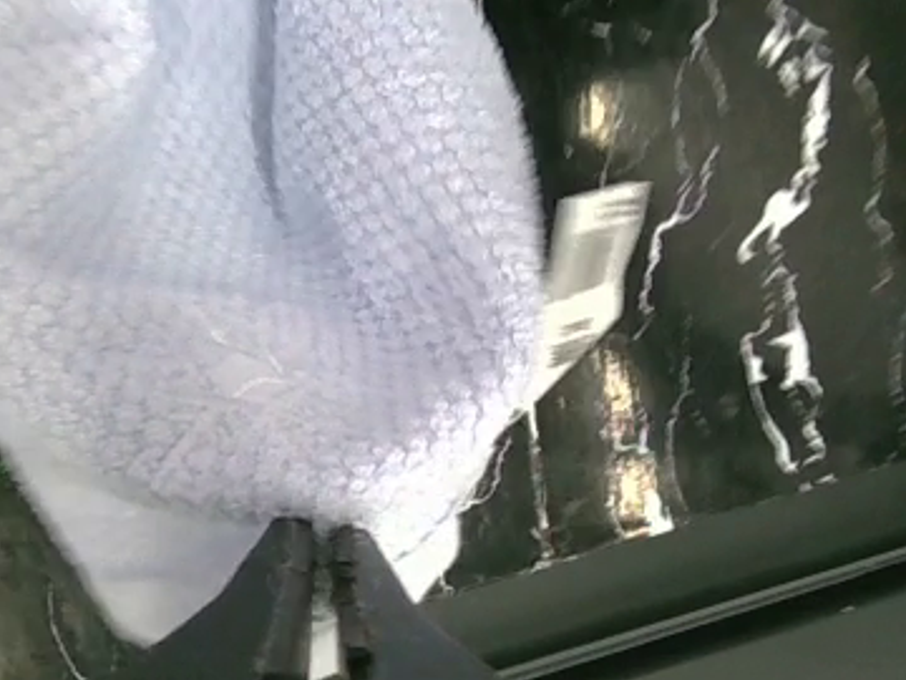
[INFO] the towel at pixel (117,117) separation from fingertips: 0.086 metres
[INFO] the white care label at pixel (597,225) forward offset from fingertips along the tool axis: 0.112 metres
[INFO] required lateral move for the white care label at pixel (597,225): Right
